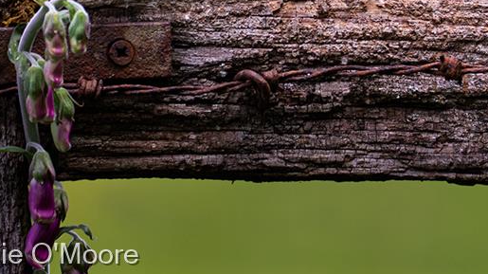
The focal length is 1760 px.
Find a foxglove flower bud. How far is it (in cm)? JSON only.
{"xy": [42, 189], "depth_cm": 82.0}
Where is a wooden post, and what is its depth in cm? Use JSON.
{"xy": [394, 104], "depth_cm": 89.7}
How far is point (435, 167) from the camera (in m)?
0.900
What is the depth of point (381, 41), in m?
0.895
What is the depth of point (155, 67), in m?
0.872
